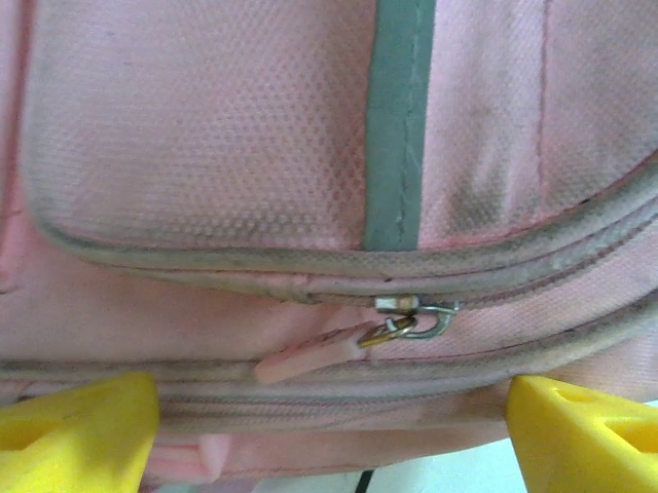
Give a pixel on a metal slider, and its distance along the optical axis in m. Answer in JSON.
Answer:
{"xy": [408, 304], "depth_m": 0.080}

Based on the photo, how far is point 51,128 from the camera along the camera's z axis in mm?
98

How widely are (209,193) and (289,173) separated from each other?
0.060 ft

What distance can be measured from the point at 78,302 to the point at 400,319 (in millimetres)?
77

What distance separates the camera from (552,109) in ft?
0.280

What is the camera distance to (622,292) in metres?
0.085

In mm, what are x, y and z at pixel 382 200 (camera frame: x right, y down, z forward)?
(11, -9, 78)

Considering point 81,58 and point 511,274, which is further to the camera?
point 81,58

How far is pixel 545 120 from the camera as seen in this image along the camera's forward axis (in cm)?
8.5

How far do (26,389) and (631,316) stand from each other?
0.141 meters

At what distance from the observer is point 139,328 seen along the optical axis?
0.318 feet

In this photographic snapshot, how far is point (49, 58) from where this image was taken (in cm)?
9.9

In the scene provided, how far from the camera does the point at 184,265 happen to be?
0.084 meters

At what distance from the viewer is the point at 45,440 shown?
0.062 m

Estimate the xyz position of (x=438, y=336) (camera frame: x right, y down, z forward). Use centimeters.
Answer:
(2.4, 1.9, 8.9)

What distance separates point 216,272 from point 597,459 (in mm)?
75
